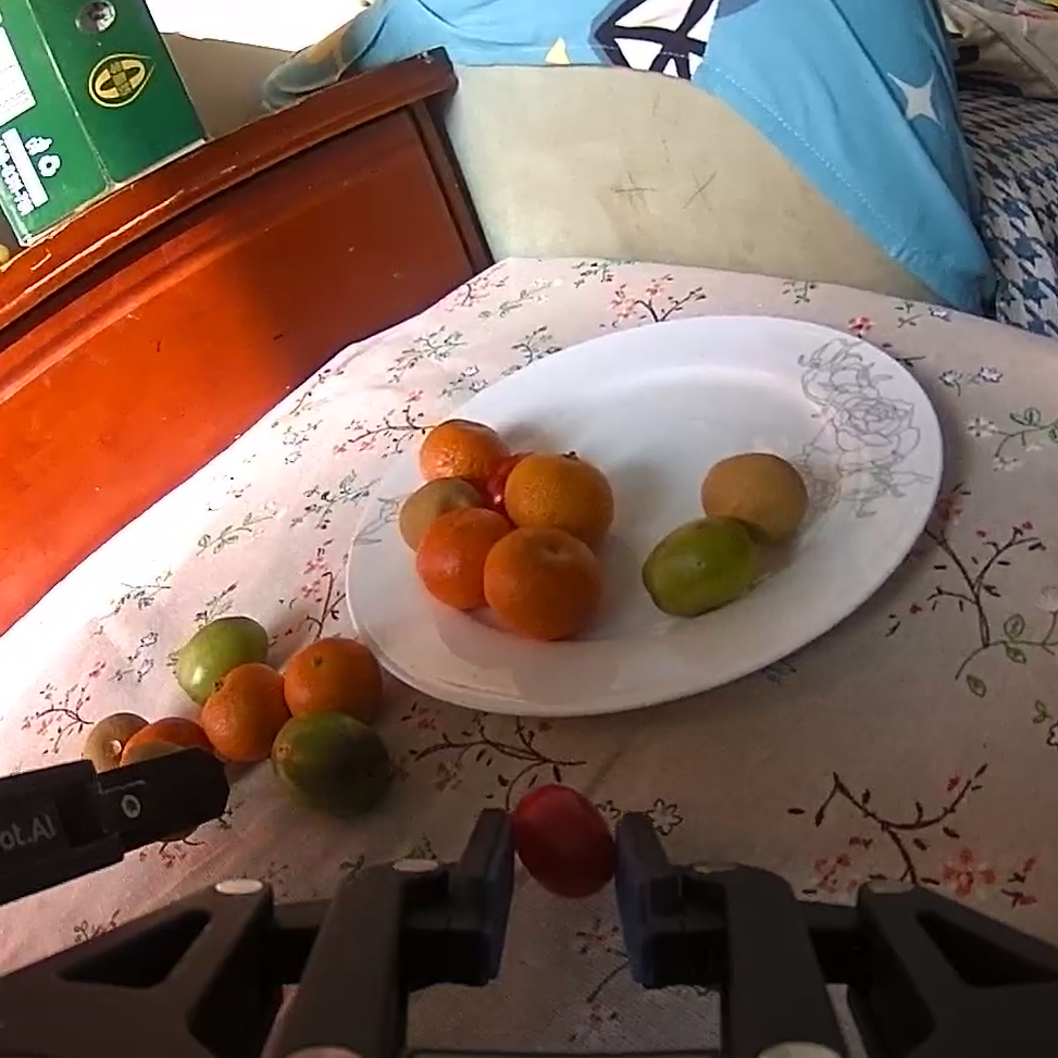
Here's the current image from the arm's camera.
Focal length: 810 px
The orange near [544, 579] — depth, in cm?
21.6 centimeters
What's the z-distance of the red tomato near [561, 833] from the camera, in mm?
133 millimeters
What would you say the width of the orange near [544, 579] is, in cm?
3.2 centimeters
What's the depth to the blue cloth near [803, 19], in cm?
23.8 centimeters
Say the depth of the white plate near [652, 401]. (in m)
0.305 meters
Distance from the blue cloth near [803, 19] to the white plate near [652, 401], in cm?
17.5 centimeters
